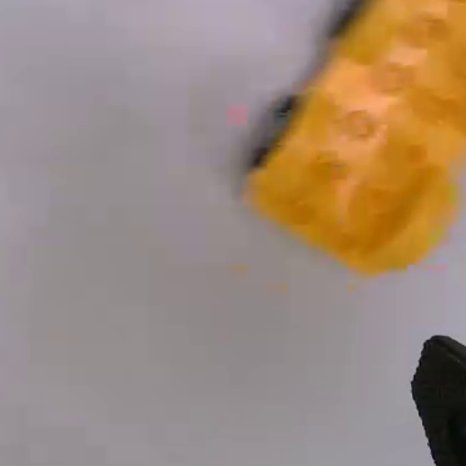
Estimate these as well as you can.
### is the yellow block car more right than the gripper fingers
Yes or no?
Yes

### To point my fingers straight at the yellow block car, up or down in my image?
Up

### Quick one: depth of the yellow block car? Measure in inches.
About 5.7 inches

